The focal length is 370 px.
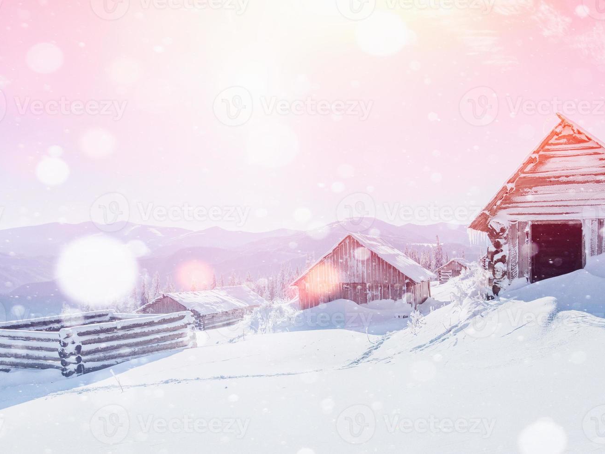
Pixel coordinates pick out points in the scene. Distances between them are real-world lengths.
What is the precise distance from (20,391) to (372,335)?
979 cm

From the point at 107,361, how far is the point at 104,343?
1.77 feet

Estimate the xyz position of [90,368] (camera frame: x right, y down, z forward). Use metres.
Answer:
(-6.10, 4.14, 11.77)

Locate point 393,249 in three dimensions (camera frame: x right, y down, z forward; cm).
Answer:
(657, 163, 2607)

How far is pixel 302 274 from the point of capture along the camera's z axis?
24.4 meters

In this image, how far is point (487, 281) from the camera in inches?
404

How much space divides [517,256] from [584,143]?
3.52 m

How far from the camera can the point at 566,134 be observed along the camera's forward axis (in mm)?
9445

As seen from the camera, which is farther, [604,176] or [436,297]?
[436,297]

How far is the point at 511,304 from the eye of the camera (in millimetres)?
7526

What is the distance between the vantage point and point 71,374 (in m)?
11.4

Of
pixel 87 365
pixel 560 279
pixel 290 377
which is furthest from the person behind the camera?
pixel 87 365

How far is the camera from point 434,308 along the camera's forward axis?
21192 millimetres

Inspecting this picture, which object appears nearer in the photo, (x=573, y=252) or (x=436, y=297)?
(x=573, y=252)

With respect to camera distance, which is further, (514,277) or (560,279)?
(514,277)

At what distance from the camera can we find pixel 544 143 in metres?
9.60

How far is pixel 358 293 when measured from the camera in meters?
22.9

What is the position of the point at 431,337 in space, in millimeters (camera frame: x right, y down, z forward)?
(2994, 2561, 8306)

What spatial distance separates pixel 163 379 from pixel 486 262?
8.94 metres

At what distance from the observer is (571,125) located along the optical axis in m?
9.33

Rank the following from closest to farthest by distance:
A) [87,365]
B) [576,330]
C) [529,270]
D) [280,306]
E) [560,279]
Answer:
[576,330]
[560,279]
[529,270]
[87,365]
[280,306]

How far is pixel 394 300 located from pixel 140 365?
14.6 metres

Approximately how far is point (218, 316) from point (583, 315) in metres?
34.8
